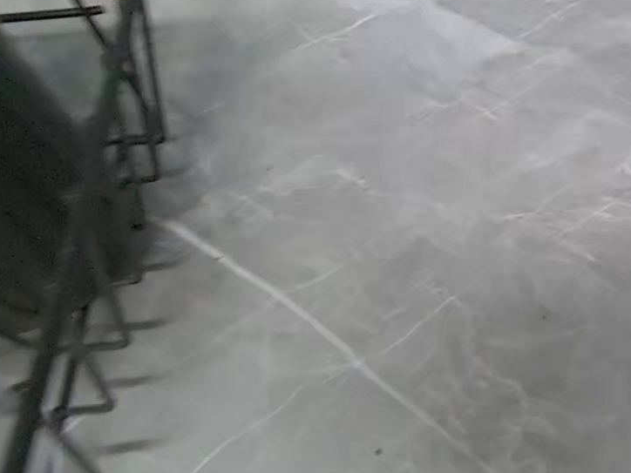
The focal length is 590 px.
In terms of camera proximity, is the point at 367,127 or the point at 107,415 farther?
the point at 367,127

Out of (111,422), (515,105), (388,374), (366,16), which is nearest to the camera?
(388,374)

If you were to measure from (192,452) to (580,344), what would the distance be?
0.542 ft

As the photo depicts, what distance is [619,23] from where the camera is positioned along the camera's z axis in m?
0.31

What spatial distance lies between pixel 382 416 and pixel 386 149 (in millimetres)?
130

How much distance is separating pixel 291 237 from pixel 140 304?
0.07 m

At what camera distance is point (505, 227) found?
271 mm

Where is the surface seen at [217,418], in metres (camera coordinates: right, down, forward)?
(-0.035, 0.070, 0.270)

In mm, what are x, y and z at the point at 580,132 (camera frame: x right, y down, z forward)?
(139, -52, 284)

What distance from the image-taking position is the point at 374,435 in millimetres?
246

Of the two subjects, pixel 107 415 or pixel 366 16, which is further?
pixel 366 16

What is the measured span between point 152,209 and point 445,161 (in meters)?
0.15

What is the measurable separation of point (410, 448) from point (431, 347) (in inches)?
1.58

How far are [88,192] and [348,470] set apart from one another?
135 mm

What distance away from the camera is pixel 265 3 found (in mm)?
391

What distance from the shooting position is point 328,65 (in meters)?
0.35

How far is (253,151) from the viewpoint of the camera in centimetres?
33.5

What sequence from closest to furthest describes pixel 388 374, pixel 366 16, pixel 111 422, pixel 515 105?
1. pixel 388 374
2. pixel 111 422
3. pixel 515 105
4. pixel 366 16

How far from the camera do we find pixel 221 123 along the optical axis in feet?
1.15

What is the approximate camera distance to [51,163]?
0.780 ft

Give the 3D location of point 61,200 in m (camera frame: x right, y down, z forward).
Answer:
(-0.084, -0.013, 0.246)

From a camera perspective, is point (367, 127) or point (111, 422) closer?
point (111, 422)

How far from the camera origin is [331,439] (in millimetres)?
251
